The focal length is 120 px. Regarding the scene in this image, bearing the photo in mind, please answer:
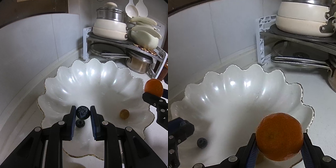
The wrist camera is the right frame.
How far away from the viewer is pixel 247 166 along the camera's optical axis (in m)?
0.064

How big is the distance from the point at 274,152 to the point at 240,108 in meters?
0.194

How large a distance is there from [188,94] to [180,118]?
0.355 ft

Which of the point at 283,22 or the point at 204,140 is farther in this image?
the point at 283,22

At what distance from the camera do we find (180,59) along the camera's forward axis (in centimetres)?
28.4

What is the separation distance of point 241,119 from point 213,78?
127 mm

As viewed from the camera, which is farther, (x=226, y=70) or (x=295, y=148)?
(x=226, y=70)

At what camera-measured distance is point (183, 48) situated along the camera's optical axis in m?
0.278

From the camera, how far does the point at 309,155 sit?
0.217 ft

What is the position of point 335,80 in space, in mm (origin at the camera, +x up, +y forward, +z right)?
(17, 261, 214)

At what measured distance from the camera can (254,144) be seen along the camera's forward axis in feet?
0.301

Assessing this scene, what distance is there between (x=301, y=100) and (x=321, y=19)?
0.660 ft

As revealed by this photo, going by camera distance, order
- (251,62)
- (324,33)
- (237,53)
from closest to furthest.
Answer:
(324,33) → (237,53) → (251,62)

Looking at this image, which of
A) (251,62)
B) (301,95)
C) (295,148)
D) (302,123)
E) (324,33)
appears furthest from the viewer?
(251,62)

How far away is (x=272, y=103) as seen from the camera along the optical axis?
255 millimetres

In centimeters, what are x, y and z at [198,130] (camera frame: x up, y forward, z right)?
(-9.4, 23.4, -12.3)

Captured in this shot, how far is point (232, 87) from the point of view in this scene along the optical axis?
0.296 m

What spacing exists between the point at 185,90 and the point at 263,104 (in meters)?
0.189

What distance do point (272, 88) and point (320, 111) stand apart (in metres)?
0.123

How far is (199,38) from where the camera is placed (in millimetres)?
296

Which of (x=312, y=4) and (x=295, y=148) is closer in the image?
(x=295, y=148)

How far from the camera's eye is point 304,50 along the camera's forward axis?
1.333 ft

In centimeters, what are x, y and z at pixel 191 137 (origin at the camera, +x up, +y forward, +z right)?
(-10.5, 21.7, -13.4)
